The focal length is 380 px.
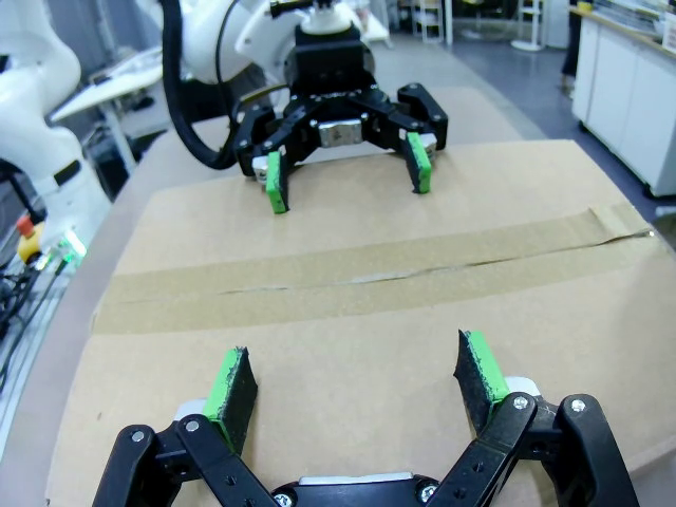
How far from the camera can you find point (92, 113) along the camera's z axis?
3214mm

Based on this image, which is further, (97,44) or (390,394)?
(97,44)

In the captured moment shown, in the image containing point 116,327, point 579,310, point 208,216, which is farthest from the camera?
point 208,216

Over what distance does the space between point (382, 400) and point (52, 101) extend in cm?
65.7

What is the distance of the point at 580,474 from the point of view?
0.219ft

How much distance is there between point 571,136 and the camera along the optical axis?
2.102m

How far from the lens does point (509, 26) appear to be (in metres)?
3.918

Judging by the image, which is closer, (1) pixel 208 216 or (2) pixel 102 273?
(1) pixel 208 216

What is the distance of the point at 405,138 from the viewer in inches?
9.48

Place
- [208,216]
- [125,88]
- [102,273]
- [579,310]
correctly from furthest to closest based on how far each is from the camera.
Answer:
[125,88]
[102,273]
[208,216]
[579,310]

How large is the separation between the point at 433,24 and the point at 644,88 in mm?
2682

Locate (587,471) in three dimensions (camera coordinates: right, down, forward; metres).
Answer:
(0.056, 0.047, 0.064)

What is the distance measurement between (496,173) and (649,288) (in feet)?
0.413

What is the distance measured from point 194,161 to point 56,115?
136.9 centimetres

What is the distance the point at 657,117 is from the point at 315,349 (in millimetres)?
2263

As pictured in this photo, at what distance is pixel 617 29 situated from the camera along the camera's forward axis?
1.397m

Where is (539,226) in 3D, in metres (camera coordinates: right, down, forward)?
(0.114, -0.020, 0.198)

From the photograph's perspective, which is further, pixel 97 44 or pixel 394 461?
pixel 97 44

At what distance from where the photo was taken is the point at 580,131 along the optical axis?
2.153 meters

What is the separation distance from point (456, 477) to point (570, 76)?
3.590 metres

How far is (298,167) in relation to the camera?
0.887 feet

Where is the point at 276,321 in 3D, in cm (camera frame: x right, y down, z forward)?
(-2.9, 2.7, 17.4)

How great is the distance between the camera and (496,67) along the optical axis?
3056mm
